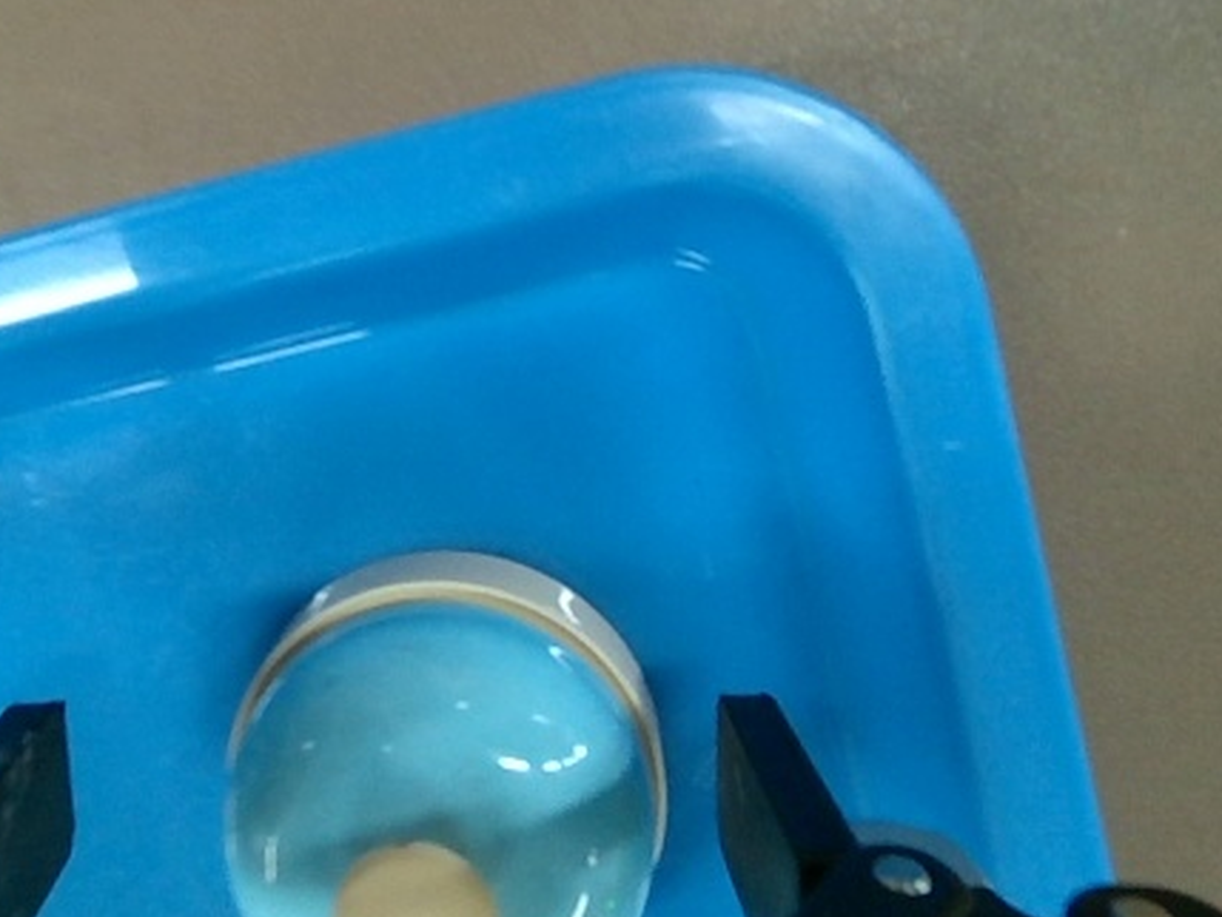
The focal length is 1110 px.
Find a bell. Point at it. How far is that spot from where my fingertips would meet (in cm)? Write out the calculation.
Where the fingertips would meet: pixel (392, 718), depth ≈ 16.4 cm
Bell: pixel (445, 773), depth ≈ 13.6 cm
Forward = object depth − fingertip depth = 13.6 − 16.4 = -2.8 cm
Right of the fingertips ≈ 0.8 cm
Down from the fingertips ≈ -0.3 cm
Distance = √(forward² + right² + down²) = √((-2.8)² + 0.8² + (-0.3)²) = 2.9 cm
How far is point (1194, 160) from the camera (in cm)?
15.7
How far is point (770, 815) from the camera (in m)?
0.122
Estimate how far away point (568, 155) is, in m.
0.133
